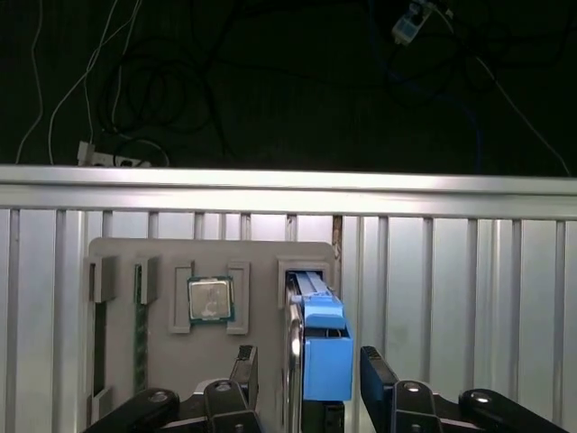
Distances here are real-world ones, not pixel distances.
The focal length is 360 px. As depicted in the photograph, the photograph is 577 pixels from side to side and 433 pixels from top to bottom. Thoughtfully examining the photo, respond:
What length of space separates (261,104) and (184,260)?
0.930 meters

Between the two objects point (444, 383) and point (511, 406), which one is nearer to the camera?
point (511, 406)

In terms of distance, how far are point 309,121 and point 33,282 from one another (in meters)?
0.956

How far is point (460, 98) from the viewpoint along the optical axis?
1150 mm

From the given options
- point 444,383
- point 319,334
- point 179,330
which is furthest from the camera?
point 444,383

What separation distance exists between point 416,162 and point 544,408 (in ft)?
3.037

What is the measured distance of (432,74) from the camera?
3.759 ft

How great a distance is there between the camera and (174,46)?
1.131m

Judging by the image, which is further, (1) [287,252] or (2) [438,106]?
(2) [438,106]

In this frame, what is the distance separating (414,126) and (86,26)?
1.108m

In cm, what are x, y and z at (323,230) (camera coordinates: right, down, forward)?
(3.0, 0.8, 30.9)

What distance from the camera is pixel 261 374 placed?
29.8 centimetres

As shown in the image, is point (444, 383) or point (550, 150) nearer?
point (444, 383)

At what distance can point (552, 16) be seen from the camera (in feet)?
3.782

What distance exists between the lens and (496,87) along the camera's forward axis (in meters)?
1.153

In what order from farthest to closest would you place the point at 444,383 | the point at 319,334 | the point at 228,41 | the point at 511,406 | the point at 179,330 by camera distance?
the point at 228,41
the point at 444,383
the point at 179,330
the point at 319,334
the point at 511,406

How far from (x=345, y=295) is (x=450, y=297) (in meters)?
0.092

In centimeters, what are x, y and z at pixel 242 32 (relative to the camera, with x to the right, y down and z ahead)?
(-14.5, -59.9, 112.8)

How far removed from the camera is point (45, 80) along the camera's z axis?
1.137 m

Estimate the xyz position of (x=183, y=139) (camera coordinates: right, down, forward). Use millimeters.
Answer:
(-333, -260, 1130)

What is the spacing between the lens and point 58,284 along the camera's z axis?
30.3cm

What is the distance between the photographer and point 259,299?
0.978ft

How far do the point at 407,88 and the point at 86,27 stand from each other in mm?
1055
